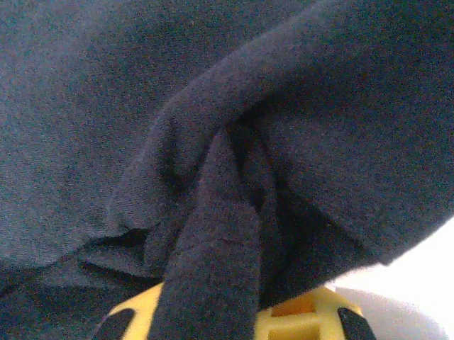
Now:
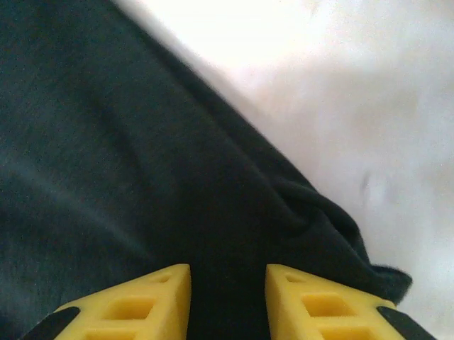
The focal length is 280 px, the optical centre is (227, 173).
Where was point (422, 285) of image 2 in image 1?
out of view
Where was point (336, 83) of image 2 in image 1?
out of view
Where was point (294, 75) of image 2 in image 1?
out of view
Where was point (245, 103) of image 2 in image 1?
out of view
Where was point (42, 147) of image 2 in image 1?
out of view
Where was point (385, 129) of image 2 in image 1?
out of view
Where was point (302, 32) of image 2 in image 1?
out of view
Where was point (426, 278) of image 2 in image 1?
out of view
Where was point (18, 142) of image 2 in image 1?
out of view
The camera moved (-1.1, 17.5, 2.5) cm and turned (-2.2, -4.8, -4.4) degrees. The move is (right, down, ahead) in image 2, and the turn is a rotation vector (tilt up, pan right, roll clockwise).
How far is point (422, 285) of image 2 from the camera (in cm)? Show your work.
In image 1: out of view, so can't triangulate
Depth ~ 9.0 cm
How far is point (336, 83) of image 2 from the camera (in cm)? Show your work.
In image 1: out of view, so can't triangulate
Depth ~ 8.7 cm
